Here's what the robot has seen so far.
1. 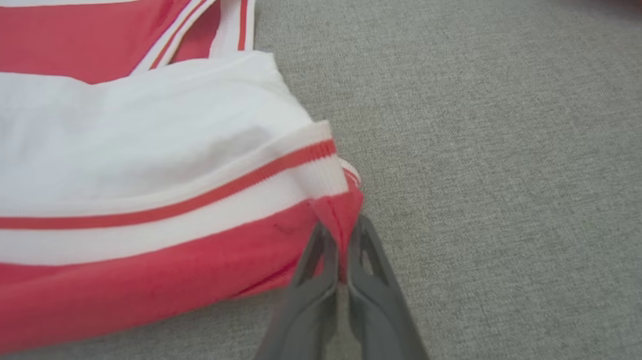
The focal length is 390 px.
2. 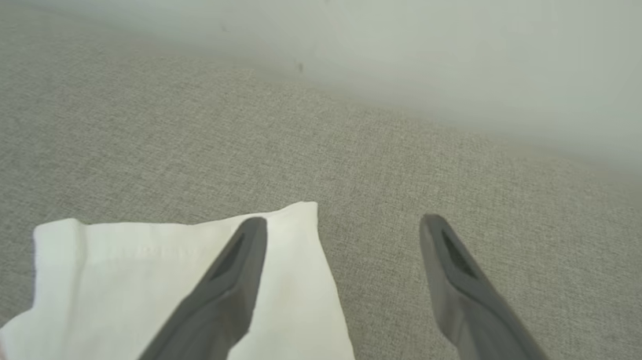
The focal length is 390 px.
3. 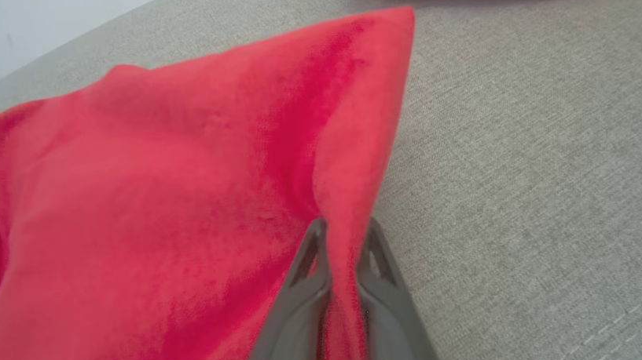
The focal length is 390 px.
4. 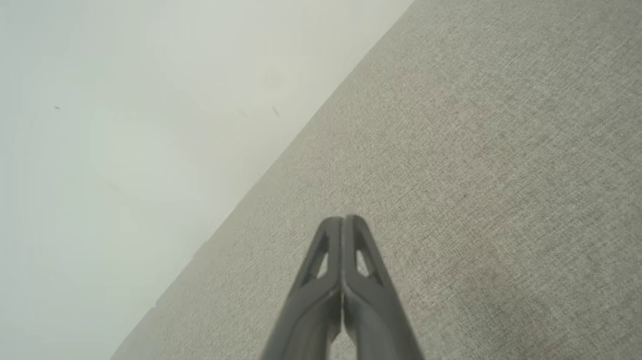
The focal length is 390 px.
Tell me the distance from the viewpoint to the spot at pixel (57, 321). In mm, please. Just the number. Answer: 804
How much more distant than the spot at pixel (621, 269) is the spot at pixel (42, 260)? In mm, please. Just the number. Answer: 620
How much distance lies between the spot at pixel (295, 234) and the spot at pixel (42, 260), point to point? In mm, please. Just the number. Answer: 669
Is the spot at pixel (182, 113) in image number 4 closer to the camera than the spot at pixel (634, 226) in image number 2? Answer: no
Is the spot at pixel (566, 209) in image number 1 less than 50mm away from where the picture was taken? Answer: no
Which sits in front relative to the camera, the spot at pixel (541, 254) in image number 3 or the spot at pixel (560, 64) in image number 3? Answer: spot at pixel (541, 254) in image number 3
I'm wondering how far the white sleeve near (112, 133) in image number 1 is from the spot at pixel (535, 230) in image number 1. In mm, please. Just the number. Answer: 161
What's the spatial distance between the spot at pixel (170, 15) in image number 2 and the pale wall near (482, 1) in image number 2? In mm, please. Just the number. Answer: 337
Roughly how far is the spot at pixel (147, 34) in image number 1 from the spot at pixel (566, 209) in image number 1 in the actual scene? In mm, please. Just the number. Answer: 226
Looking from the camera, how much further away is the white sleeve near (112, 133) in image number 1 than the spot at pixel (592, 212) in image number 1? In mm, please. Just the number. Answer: 33
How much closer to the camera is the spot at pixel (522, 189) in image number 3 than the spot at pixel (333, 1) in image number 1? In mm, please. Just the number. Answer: 97
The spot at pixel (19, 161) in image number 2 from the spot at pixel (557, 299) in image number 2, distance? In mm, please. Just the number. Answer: 281
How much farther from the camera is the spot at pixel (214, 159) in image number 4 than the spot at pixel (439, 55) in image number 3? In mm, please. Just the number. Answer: 459
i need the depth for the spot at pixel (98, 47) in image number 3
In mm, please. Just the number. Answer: 327
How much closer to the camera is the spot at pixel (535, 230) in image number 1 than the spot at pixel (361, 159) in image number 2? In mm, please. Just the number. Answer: 103
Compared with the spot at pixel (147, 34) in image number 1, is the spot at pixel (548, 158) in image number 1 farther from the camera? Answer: no
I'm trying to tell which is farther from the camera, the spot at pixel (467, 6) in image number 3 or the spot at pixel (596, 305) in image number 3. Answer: spot at pixel (467, 6) in image number 3
